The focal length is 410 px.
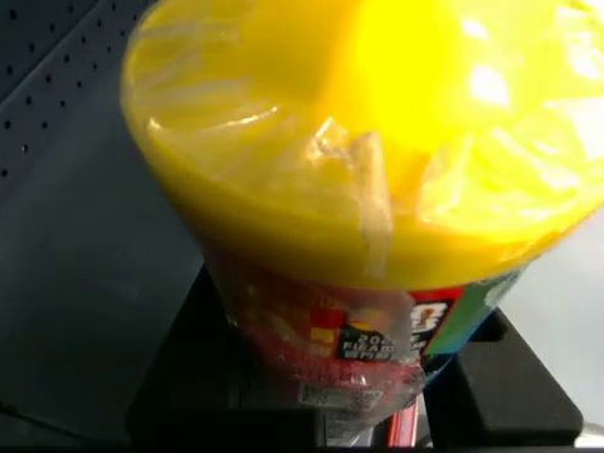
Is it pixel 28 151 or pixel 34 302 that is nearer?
pixel 34 302

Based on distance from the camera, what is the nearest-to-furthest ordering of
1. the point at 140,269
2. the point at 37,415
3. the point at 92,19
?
the point at 37,415 → the point at 140,269 → the point at 92,19

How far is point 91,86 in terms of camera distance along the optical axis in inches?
15.02

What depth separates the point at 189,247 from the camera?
0.291 metres

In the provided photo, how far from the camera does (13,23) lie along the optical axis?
0.295 metres

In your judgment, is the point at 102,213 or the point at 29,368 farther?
the point at 102,213

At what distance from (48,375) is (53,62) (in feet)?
0.799

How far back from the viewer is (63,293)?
0.891 feet

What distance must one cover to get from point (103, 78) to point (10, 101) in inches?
4.05

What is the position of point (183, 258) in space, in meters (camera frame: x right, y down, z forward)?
(-0.082, 0.022, 0.286)

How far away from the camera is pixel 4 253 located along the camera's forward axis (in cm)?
28.7

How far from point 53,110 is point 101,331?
0.201 metres

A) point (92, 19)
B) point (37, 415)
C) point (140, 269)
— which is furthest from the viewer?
point (92, 19)

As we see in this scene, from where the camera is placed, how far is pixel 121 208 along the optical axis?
1.014 ft

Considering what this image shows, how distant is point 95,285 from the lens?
0.903 ft

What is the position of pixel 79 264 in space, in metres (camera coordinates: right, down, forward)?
(-0.152, 0.026, 0.283)

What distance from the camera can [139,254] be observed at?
0.944ft

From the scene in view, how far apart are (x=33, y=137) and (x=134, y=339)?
7.58 inches

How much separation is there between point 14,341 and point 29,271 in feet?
0.160

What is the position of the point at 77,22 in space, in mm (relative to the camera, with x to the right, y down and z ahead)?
(-191, -174, 354)

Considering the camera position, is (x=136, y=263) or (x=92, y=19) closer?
(x=136, y=263)

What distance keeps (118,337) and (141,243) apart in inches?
2.65

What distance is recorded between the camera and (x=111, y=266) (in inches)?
11.14
